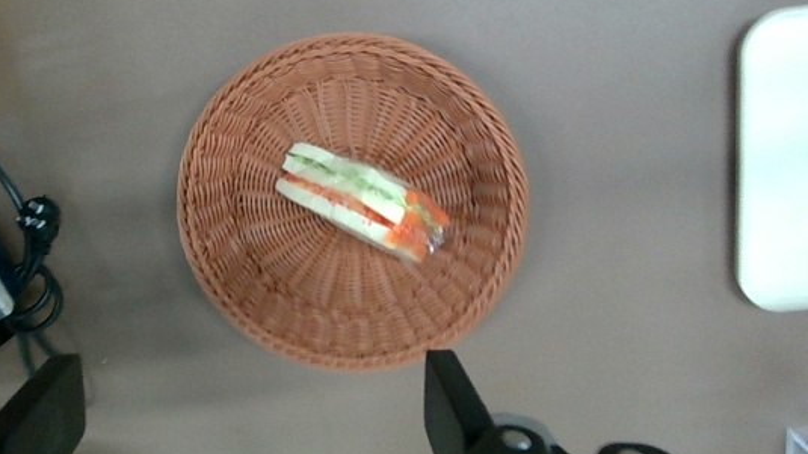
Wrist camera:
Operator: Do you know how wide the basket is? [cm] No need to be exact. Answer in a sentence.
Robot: The true width of the basket is 29 centimetres.
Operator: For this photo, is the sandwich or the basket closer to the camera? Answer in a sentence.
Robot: In the depth comparison of the sandwich and the basket, the closer one is the sandwich.
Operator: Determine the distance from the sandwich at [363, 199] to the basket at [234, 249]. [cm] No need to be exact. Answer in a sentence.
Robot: In the real scene, the sandwich and the basket are separated by 16 centimetres, point to point.
